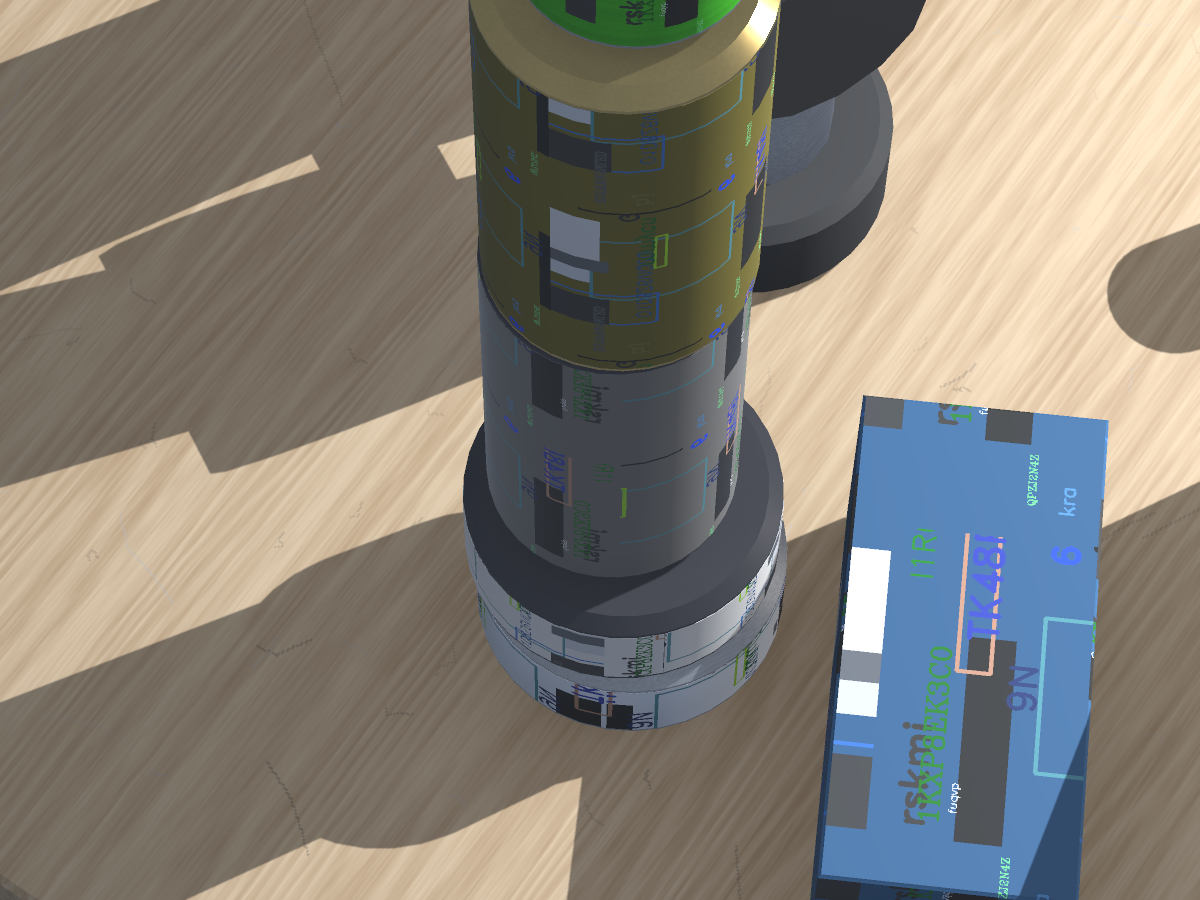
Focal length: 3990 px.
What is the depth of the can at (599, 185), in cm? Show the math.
Physical span: about 6.4 cm
Edge pixels: (476, 185), (765, 185)
Apparent span = 765 - 476 = 289 px
Depth = focal length * physical span / apparent span = 3990 * 6.4 / 289 = 88.4 cm
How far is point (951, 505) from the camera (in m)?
1.045
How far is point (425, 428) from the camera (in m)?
1.138
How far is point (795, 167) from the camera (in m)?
1.133
